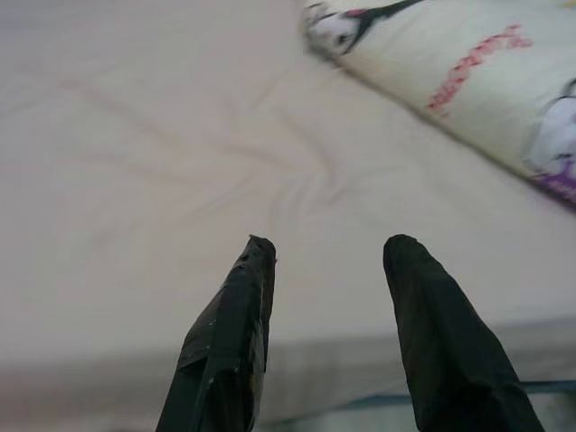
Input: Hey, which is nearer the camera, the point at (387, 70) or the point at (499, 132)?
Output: point at (499, 132)
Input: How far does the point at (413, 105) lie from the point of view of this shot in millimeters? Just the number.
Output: 502
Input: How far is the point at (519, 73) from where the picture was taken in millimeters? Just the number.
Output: 408
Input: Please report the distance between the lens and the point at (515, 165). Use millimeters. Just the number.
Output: 426
